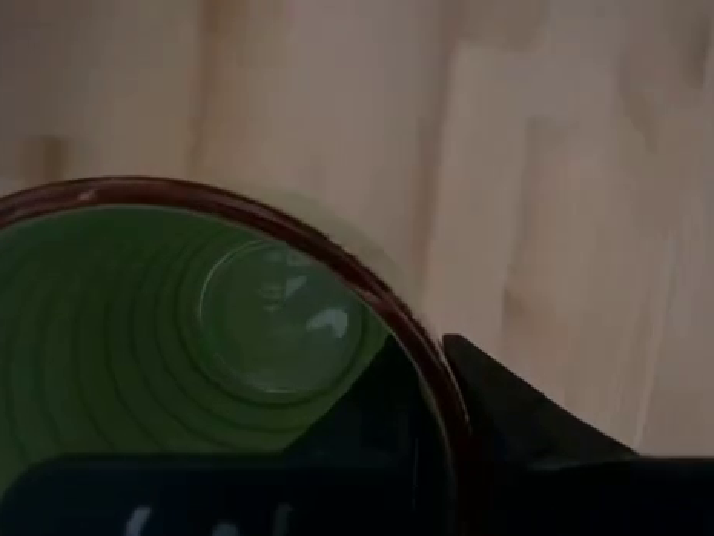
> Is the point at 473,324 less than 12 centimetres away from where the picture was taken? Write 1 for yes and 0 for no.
0
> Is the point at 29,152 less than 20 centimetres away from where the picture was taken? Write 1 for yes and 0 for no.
0
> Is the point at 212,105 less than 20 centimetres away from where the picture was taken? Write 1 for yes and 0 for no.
0
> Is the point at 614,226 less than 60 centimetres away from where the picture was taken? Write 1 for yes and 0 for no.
1
